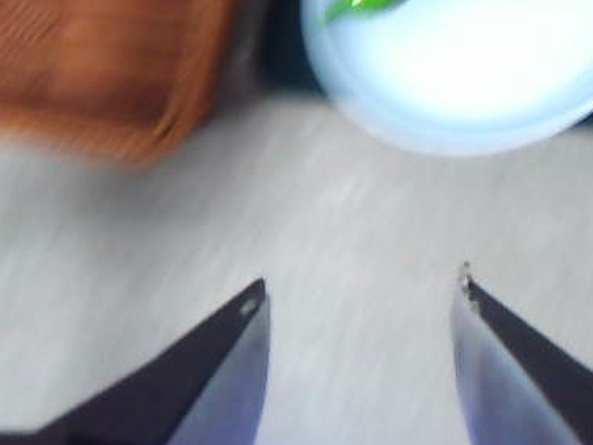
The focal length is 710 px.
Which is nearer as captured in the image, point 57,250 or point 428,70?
point 428,70

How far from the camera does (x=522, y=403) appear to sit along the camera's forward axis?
0.094 m

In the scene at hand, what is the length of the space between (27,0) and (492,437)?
471 mm

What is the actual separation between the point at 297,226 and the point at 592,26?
199 millimetres

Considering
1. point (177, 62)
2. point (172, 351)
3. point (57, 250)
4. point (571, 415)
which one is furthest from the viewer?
point (57, 250)

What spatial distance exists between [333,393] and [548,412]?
32.4 cm

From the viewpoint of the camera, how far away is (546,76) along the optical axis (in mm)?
363

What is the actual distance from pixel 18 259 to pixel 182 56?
185mm

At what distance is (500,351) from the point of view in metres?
0.101

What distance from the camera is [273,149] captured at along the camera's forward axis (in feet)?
1.439

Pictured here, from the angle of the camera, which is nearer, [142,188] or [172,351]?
[172,351]

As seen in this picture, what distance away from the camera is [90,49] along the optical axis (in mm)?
497

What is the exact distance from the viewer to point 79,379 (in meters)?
0.480

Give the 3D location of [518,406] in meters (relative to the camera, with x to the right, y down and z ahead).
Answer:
(0.030, 0.025, 0.095)

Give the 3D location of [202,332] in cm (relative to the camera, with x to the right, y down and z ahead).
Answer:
(-1.4, 1.6, 10.9)

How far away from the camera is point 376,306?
39.7 cm

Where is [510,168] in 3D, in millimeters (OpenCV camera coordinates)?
(115, -29, 373)

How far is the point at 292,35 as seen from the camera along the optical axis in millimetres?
438

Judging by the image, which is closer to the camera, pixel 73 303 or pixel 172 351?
pixel 172 351

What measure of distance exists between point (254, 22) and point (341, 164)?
114 mm

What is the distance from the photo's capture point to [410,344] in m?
0.386

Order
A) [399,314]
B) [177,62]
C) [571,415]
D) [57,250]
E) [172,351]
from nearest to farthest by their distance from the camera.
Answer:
[571,415] → [172,351] → [399,314] → [177,62] → [57,250]

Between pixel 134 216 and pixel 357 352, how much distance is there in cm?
17.7
